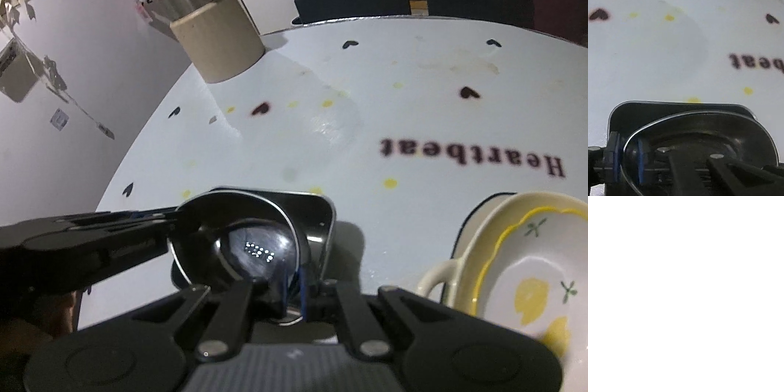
Q1. Assess if the point at 712,130 is at a larger distance from the camera than the white tabletop @ 598,46. (yes/no)
A1. no

Q2. Based on this photo, what's the distance between the white tabletop @ 598,46 and the point at 622,76? Tell me briefly.
A2. About 0.058m, straight-line.

Q3. How far away from the viewer does the point at 773,85 sit? Answer in a sentence.
A3. It's 0.331m away.

Q4. Checking: how far is the point at 660,8 from my camera right now? Tell me briefly.
A4. Maybe 0.361m.

Q5. From the camera, how far is the point at 727,54? Tell me briefly.
A5. Approximately 0.340m.

Q6. Does the point at 614,32 fall at a range of less than 0.2m from the camera? (yes/no)
A6. no

Q7. Camera distance of the point at 720,29? Tell me briefly.
A7. About 0.364m.

Q8. Now find how far the point at 614,32 is from the point at 712,130. Tell me briefly.
A8. Approximately 0.199m.

